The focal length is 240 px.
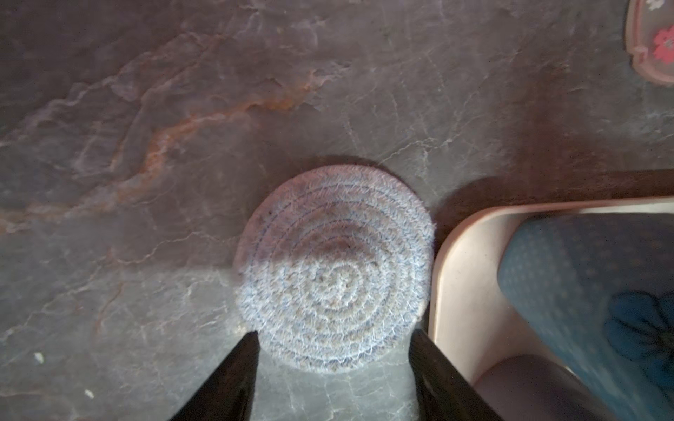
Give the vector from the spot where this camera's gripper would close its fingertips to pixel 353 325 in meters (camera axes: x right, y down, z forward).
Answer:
(0.011, 0.012, 0.040)

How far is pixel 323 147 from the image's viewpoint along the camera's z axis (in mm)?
114

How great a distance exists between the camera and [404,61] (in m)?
0.110

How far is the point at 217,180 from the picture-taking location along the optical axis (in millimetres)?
111

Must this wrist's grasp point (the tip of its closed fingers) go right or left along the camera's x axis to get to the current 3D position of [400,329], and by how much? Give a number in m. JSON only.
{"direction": "right", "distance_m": 0.039}

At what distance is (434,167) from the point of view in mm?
122

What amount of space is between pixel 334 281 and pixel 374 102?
0.088 m

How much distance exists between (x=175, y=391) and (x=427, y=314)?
0.148m

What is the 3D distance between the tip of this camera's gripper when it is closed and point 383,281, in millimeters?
47

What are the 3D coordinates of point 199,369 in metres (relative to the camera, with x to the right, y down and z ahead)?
(-0.074, 0.083, 0.130)

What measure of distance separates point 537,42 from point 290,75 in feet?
0.395

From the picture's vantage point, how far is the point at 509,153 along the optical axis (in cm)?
12.6

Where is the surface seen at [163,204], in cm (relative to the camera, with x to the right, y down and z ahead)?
(-8.0, -0.2, 11.1)

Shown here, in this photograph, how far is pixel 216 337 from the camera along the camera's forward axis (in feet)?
0.417

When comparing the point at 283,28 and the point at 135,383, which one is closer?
the point at 283,28

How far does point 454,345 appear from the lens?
0.142 meters

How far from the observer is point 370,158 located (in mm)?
117

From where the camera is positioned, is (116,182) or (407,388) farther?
(407,388)

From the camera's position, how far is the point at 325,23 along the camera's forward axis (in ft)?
0.338

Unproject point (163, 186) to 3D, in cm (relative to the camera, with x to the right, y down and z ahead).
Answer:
(-7.9, -1.0, 10.9)

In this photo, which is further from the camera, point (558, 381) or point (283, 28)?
point (558, 381)

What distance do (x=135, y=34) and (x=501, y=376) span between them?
24.8 centimetres

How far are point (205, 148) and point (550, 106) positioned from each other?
0.173 m

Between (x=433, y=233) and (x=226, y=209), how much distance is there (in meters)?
0.107

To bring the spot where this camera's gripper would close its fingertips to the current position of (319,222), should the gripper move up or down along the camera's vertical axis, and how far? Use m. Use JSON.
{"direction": "up", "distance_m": 0.044}
